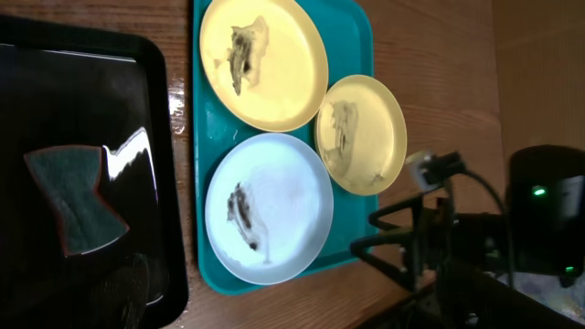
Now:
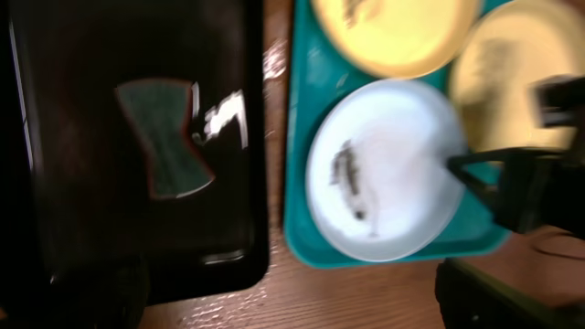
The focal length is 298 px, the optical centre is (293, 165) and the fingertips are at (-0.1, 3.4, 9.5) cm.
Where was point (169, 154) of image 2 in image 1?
[84, 211]
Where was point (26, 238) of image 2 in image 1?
out of view
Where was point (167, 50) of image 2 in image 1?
[77, 119]
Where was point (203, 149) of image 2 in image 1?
[115, 202]
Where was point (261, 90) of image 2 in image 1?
[170, 147]
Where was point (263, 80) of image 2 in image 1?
[171, 138]
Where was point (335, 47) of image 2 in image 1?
[227, 109]
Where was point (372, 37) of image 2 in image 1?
[255, 101]
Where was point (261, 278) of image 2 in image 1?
[180, 315]
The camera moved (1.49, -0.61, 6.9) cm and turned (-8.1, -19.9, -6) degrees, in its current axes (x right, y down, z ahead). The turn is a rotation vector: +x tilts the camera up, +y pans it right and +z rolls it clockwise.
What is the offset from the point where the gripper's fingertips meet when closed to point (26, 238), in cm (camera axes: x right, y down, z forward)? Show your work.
In image 1: out of view, so can't triangulate
Estimated depth ≈ 22.6 cm
Right of the camera ≈ -20.6 cm
Down from the camera ≈ 5.7 cm
From the fingertips = (right, down, depth) - fingertips = (-20.6, 5.7, 22.6) - (-0.1, 3.4, 9.5) = (-20.5, 2.3, 13.1) cm
Between the fingers? no
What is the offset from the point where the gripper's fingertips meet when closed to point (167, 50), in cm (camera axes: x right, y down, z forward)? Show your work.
In image 1: (77, 119)
Lens distortion: small
Without the rotation = (77, 119) rotated by (8.1, 19.9, 6) degrees = (210, 71)
Disparity in x = 210 - 167 = 43 px
Pixels from centre = 210 - 293 = -83 px
Depth = (focal length × move right - pixels from centre × move ahead) / disparity = (298 × 1.49 - (-83) × 6.9) / 43 = (444.02 - (-572.7)) / 43 = 1016.72 / 43 = 23.6 cm
Right of the camera = (x - centre x) × depth / focal length = (167 - 293) × 23.6 / 298 = -10.0 cm
Down from the camera = (y - centre y) × depth / focal length = (50 - 165) × 23.6 / 298 = -9.1 cm
From the fingertips = (right, down, depth) - fingertips = (-10.0, -9.1, 23.6) - (-0.1, 3.4, 9.5) = (-9.9, -12.5, 14.1) cm
Between the fingers? no
